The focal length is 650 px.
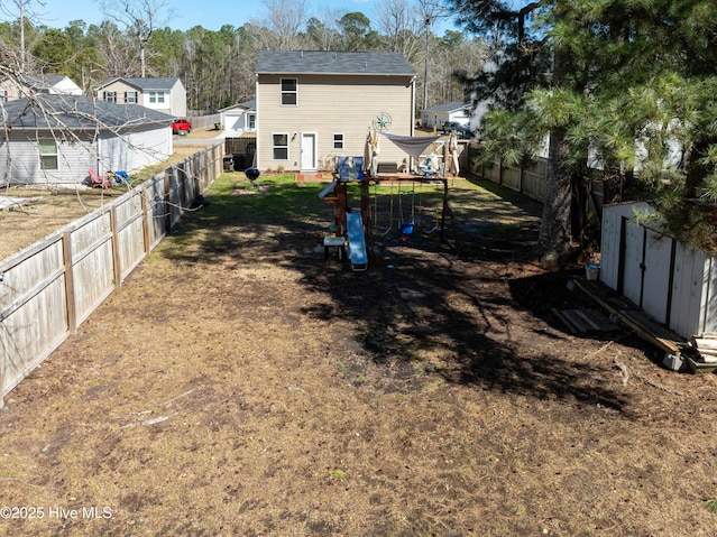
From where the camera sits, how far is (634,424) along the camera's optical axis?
707cm

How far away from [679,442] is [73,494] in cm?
582

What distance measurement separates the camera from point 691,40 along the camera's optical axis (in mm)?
7773

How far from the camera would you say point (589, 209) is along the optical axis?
14731mm

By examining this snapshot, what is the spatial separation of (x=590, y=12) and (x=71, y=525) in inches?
325

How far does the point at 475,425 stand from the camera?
279 inches

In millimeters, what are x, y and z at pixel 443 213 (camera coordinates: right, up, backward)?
(2130, 1374, -16345)

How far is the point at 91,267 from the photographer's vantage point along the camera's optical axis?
34.0ft

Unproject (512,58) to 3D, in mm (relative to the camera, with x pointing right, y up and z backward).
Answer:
(3595, 4907, -15308)

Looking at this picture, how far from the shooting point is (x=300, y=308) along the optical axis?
11.3 m

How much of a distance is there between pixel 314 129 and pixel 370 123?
2.82m

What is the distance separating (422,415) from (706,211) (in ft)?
12.8

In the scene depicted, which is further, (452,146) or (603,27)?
(452,146)

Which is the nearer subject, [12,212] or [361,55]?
[12,212]

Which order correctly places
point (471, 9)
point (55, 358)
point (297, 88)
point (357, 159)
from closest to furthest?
point (55, 358) < point (471, 9) < point (357, 159) < point (297, 88)

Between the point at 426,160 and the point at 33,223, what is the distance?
37.0 ft

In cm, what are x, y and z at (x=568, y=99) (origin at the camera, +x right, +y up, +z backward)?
(250, 201, -778)

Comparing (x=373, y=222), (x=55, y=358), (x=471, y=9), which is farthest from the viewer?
(x=373, y=222)

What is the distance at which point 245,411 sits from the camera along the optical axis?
7354 millimetres

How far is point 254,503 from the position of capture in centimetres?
564

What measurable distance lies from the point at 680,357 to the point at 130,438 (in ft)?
22.1

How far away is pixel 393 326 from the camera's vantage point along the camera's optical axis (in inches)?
411

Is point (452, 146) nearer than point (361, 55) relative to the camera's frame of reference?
Yes
